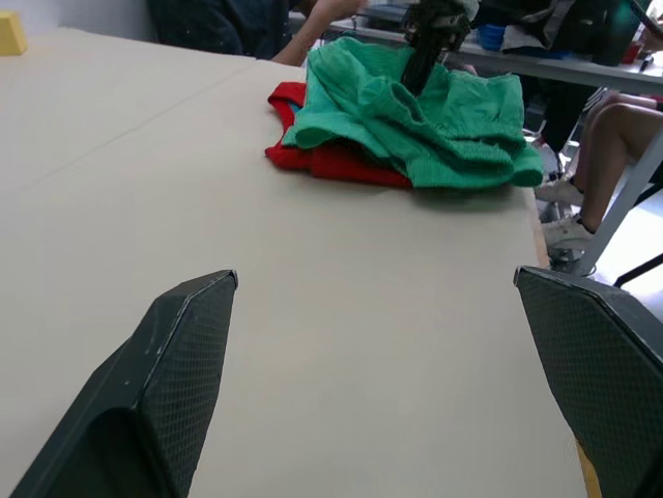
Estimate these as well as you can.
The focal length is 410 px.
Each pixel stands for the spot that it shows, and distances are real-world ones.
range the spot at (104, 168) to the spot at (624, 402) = 0.38 m
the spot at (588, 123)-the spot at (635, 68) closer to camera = The spot at (635, 68)
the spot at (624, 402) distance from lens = 0.06 m
